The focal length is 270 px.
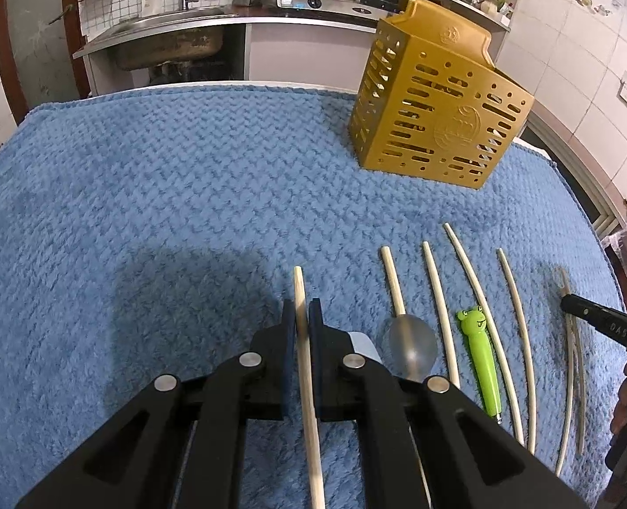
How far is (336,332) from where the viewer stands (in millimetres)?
99

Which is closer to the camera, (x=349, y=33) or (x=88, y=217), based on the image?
(x=88, y=217)

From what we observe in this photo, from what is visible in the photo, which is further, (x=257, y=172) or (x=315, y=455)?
(x=257, y=172)

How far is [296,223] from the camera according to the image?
0.189 m

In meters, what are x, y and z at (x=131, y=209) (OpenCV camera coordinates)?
(-0.136, -0.033, 0.169)

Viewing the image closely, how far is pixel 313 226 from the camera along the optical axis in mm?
190

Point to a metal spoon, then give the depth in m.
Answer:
(412, 344), 0.145 m

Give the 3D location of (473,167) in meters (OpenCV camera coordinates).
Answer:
(0.167, -0.087, 0.236)

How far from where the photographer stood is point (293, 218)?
7.52 inches

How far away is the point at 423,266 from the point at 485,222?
0.363 feet

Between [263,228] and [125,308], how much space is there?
105mm

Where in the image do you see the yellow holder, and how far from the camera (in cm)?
(438,106), 17.9 cm

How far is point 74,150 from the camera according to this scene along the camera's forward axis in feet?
0.625

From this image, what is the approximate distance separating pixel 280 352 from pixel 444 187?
0.240 meters

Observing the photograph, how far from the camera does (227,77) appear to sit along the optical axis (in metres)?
1.131

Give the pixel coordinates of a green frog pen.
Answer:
[482,357]

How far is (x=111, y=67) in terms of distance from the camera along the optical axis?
2.041ft

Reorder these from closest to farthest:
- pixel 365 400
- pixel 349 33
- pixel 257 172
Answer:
pixel 365 400, pixel 257 172, pixel 349 33

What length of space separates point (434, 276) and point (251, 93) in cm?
28.6

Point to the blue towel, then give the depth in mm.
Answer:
(169,190), 185 mm

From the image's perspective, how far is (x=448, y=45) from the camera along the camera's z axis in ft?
0.610
